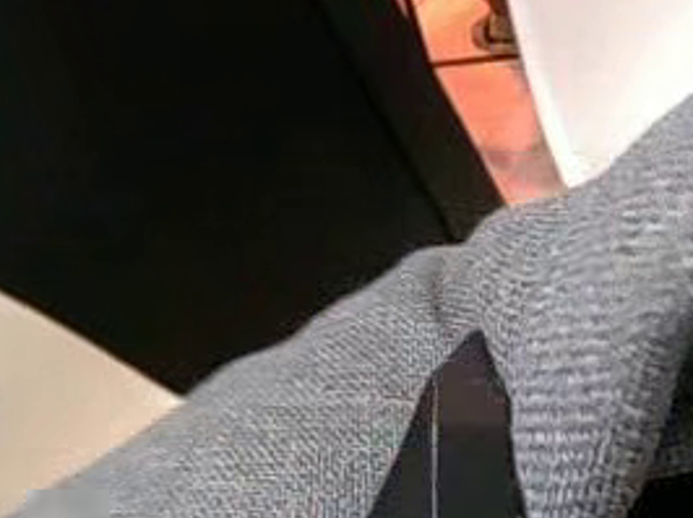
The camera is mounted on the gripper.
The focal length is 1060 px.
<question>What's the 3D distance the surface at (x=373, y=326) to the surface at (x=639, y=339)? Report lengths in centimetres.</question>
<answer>6 centimeters.</answer>
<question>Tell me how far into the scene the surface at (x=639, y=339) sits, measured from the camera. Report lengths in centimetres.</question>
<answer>7 centimeters.</answer>
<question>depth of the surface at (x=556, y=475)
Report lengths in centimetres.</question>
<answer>7 centimeters.</answer>
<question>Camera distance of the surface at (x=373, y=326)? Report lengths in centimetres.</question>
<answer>12 centimeters.</answer>
